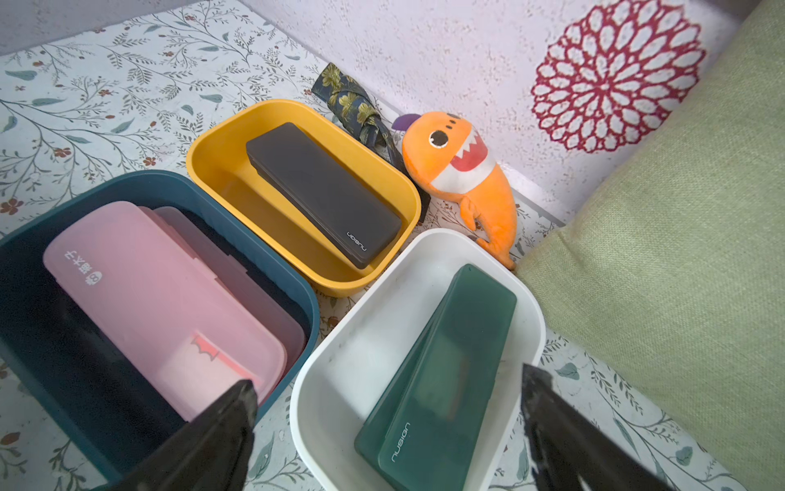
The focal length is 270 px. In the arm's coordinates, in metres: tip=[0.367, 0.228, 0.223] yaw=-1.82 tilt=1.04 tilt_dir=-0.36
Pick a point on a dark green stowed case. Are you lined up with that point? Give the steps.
Dark green stowed case: pixel (438, 373)
Where the gripper would land if lowered straight down: (348, 417)
Offset right in the picture: about 0.077 m
Offset up in the picture: about 0.033 m
Picture right, in the arm's axes = (cos(yaw), sin(yaw)) = (cos(-1.82), sin(-1.82)) = (-0.247, -0.969)
Picture up, in the arm's axes = (-sin(yaw), cos(yaw)) = (0.969, -0.247)
Move = offset right * picture right + offset up * picture up = 0.077 * (-0.247, -0.969) + 0.033 * (0.969, -0.247) = (0.013, -0.083) m
New position = tip + move = (0.367, 0.228) + (0.013, -0.083) = (0.380, 0.145) m
Length of the move = sqrt(0.013^2 + (-0.083)^2) = 0.084 m
Lined up (within 0.02 m)? 0.084 >= 0.02, so no
